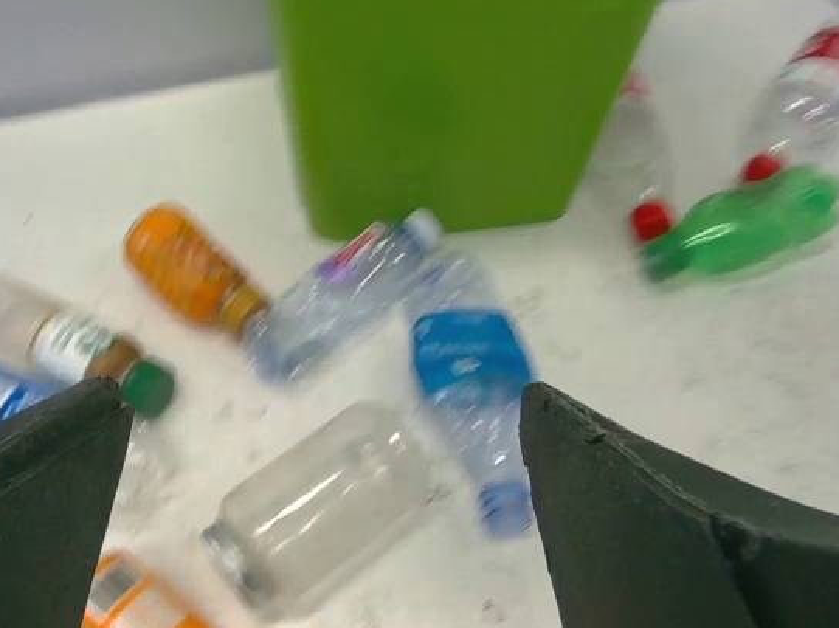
If the crushed orange bottle at (188, 270) tows the green bottle at (768, 216) behind it, which way is the pair heading in the image, left or right?
left
Does dragging the crushed orange bottle at (188, 270) rightward take it away from the middle of the image?
no
To keep the green bottle at (768, 216) in the shot while discarding one half, left or right, which half goes?
left
